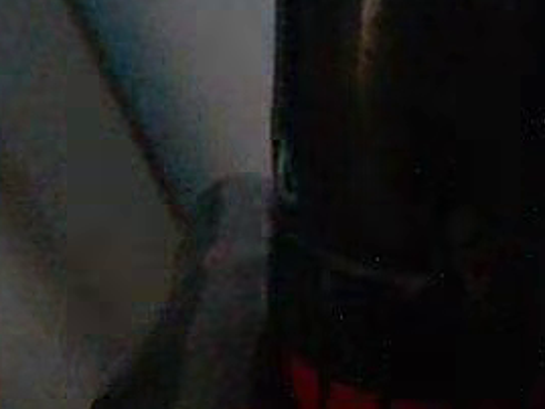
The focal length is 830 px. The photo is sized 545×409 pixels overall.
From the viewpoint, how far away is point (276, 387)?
0.062 meters

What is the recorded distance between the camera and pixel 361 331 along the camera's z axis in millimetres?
58

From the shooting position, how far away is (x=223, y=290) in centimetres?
6.9

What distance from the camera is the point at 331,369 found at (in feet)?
0.197

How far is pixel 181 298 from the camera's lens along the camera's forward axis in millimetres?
71

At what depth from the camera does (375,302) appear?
2.22 inches

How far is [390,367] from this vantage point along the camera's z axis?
0.189 feet

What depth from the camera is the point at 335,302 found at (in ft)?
0.190

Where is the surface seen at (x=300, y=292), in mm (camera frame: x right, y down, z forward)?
(2, 6, 60)

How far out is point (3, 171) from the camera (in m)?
0.601
